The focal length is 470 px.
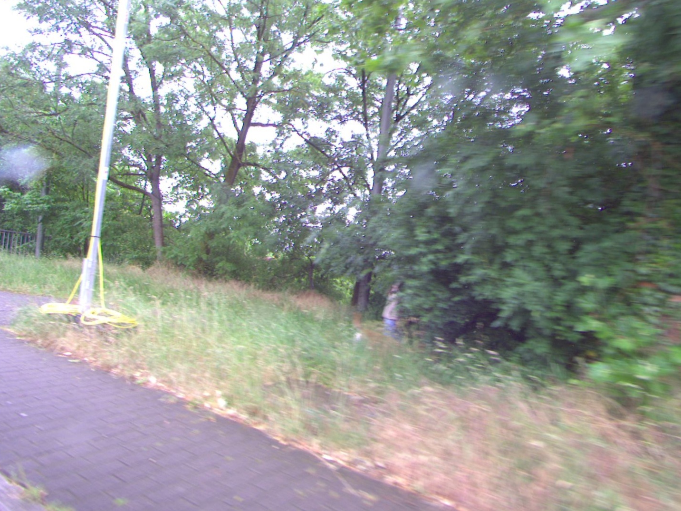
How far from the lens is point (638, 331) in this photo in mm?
3524

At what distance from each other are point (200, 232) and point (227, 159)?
4.85 meters

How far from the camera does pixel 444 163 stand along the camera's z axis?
15.7ft

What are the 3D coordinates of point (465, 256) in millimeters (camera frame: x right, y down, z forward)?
(1387, 13, 5117)

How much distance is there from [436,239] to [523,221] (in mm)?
1065

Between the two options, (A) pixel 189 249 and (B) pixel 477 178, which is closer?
(B) pixel 477 178

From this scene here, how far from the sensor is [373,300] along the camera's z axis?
50.2 ft

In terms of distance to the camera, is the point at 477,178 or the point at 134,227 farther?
the point at 134,227

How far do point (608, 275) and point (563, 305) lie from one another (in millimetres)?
466

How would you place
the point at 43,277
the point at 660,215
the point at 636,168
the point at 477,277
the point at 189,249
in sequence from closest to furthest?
the point at 660,215
the point at 636,168
the point at 477,277
the point at 43,277
the point at 189,249

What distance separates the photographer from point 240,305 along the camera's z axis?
12.0 meters

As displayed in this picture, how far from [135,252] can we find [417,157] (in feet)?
43.5

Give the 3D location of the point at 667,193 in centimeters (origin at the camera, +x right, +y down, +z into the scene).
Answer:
(273, -50, 377)

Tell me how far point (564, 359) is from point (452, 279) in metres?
1.54

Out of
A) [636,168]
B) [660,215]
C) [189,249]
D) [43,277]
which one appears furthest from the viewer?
[189,249]

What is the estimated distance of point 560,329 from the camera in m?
3.90

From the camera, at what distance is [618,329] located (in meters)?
3.56

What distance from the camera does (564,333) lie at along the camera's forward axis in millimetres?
3899

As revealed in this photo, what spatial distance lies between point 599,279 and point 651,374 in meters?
1.05

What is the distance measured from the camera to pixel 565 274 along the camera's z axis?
410cm

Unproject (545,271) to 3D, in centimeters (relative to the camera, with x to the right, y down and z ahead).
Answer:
(185, 14, 412)

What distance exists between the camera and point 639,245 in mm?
3769

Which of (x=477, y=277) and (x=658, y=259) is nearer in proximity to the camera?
(x=658, y=259)
